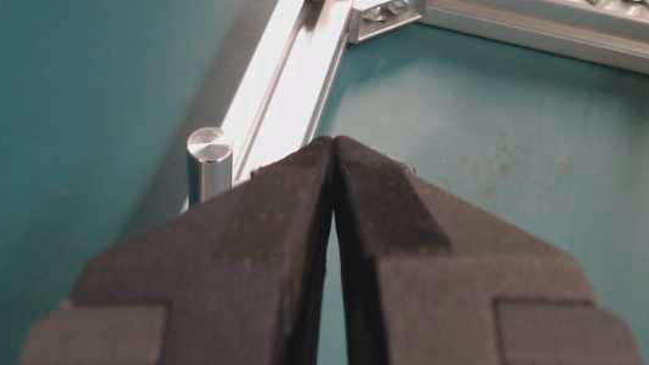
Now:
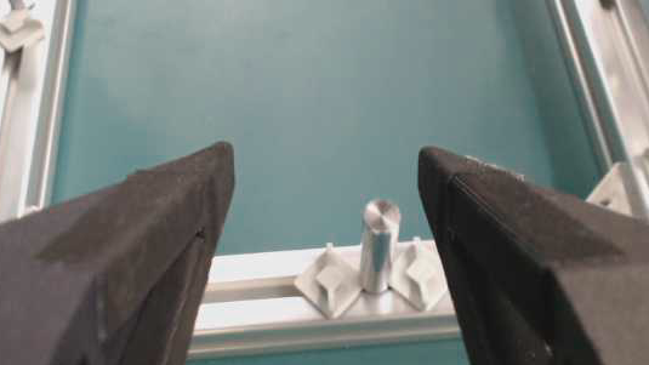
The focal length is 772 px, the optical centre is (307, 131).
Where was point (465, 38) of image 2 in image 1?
out of view
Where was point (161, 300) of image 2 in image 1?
on the gripper
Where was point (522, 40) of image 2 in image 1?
out of view
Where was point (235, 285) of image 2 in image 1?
out of view
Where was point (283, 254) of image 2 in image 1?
out of view
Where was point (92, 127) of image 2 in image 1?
out of view
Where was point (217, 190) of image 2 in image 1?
on the gripper
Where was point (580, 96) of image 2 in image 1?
out of view
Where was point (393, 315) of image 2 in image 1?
out of view
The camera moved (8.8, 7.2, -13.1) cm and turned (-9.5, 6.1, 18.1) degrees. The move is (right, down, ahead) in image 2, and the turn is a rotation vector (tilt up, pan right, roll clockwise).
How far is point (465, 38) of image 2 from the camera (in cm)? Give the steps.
Match in image 1: out of view, so can't triangulate
Depth by eye ≈ 37.9 cm
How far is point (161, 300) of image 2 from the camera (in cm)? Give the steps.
Match in image 1: it moves with the camera, so can't triangulate
Depth by eye ≈ 13.3 cm
